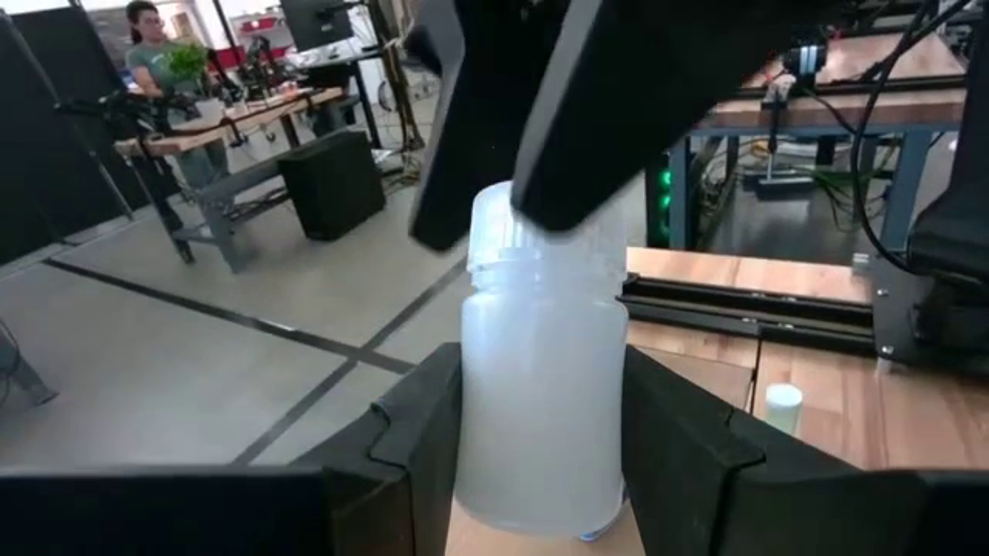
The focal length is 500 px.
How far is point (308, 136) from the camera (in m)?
3.961
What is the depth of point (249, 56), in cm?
355.8
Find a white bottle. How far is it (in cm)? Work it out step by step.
Position in the image: (541, 388)
Edges: (462, 357), (623, 363)
Span in pixels = √((623 - 462)² + (363 - 357)²) = 161 px
True span ≈ 3.0 cm
Distance = focal length × true span / span in pixels = 500 × 3.0 / 161 = 9.3 cm
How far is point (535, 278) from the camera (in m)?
0.093
